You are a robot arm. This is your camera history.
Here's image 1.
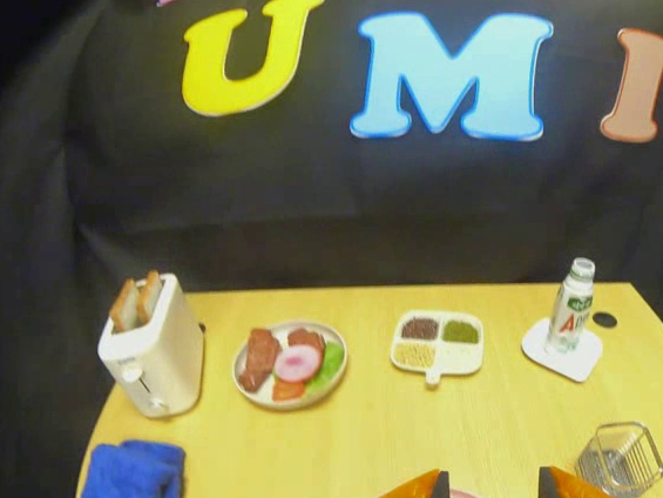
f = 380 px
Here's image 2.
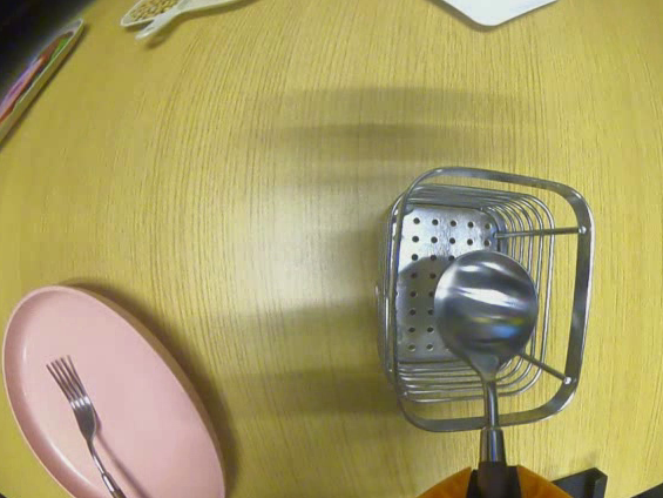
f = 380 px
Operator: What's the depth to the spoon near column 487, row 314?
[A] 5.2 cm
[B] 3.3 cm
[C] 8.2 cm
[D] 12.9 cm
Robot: D
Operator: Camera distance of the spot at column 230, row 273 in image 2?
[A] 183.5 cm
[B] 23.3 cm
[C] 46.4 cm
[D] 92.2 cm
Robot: B
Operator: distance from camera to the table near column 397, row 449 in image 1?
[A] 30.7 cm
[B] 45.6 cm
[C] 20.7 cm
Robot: B
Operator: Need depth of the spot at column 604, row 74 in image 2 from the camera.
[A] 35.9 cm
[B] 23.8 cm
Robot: B
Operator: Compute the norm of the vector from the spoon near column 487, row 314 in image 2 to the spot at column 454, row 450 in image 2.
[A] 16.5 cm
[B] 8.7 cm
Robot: A
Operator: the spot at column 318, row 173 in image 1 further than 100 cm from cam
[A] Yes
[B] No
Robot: B
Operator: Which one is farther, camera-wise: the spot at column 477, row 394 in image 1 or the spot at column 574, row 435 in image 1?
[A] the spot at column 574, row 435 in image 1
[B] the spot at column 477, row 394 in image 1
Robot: B
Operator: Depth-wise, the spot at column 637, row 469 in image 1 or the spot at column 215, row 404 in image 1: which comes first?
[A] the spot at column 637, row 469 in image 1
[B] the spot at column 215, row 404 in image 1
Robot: A
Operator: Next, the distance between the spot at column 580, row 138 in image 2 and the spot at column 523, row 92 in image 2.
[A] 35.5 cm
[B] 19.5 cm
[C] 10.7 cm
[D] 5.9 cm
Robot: D
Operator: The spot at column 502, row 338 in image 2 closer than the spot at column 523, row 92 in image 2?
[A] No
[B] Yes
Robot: B
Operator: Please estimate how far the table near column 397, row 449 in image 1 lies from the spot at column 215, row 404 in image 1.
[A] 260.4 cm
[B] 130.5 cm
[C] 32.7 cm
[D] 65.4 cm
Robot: C
